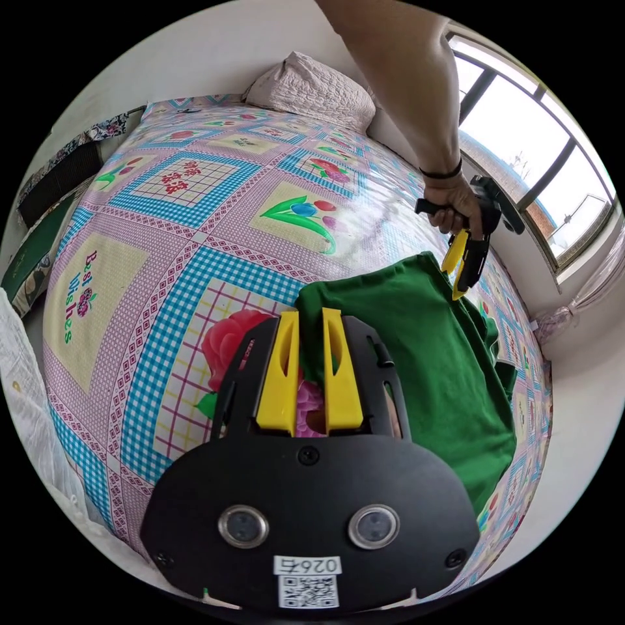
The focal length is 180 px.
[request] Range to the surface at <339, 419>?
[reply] 6.1cm or so.
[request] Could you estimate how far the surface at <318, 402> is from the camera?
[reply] Looks like 15.3cm.
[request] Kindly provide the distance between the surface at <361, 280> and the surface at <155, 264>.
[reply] ~24.0cm
